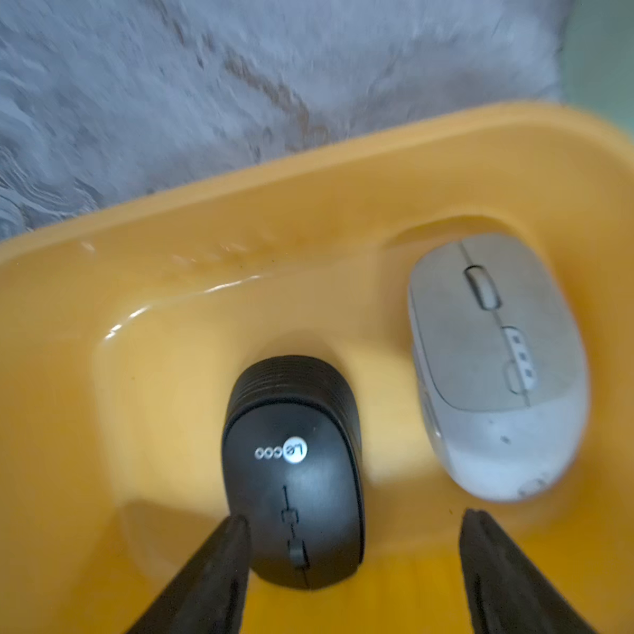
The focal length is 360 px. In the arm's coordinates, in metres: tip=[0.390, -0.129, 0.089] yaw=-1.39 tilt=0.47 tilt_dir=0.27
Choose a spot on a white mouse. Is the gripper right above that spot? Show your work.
White mouse: pixel (500, 357)
Spot straight below the gripper: (361, 458)
Error right in the image ≈ 0.050 m
Error up in the image ≈ 0.039 m
Image right, in the arm's axes = (cos(yaw), sin(yaw)) = (cos(-1.39), sin(-1.39)) = (0.180, -0.984)
Image up, in the arm's axes = (-sin(yaw), cos(yaw)) = (0.984, 0.180)
Move = error right · image right + error up · image up = 0.050 · (0.180, -0.984) + 0.039 · (0.984, 0.180) = (0.047, -0.042) m
New position = tip + move = (0.390, -0.129) + (0.047, -0.042) = (0.437, -0.171) m
Length of the move = √(0.047² + (-0.042)²) = 0.063 m
Lined up (within 0.02 m)? 0.063 ≥ 0.02, so no
